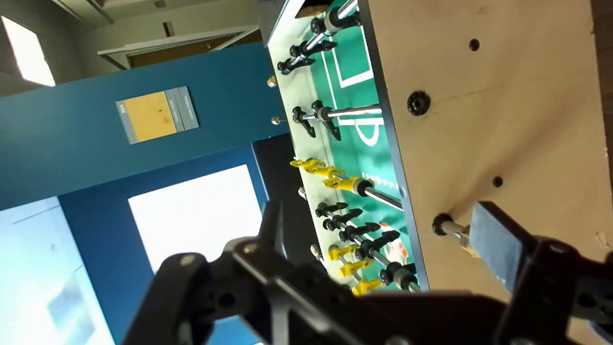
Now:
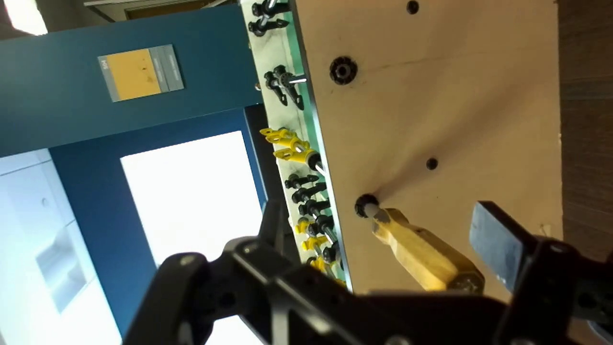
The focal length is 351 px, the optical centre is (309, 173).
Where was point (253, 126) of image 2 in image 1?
[260, 160]
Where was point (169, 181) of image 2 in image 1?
[177, 219]
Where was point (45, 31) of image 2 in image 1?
[55, 82]
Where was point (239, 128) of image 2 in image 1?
[245, 162]
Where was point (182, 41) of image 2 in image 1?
[197, 83]
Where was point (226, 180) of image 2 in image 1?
[234, 214]
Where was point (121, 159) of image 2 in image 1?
[129, 200]
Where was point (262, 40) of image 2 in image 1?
[288, 78]
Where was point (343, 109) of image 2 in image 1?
[419, 137]
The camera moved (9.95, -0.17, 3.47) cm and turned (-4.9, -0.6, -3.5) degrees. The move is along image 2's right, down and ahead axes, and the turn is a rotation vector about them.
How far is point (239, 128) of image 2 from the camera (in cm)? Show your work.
In image 1: (245, 162)
Lens distortion: small
Without the rotation = (245, 162) rotated by (4.9, 0.6, 3.5) degrees = (250, 128)
Shift in x = 250 - 239 = 11 px
Pixels from centre = 250 - 309 = -59 px
Depth = (focal length × move right - pixels from centre × move ahead) / shift = (351 × 9.95 - (-59) × 3.47) / 11 = (3492.45 - (-204.73)) / 11 = 3697.18 / 11 = 336.1 cm
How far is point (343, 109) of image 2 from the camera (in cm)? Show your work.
In image 1: (419, 137)
Lens distortion: small
Without the rotation = (419, 137) rotated by (4.9, 0.6, 3.5) degrees = (427, 113)
Shift in x = 427 - 343 = 84 px
Pixels from centre = 427 - 309 = 118 px
Depth = (focal length × move right - pixels from centre × move ahead) / shift = (351 × 9.95 - 118 × 3.47) / 84 = (3492.45 - 409.46) / 84 = 3082.99 / 84 = 36.7 cm
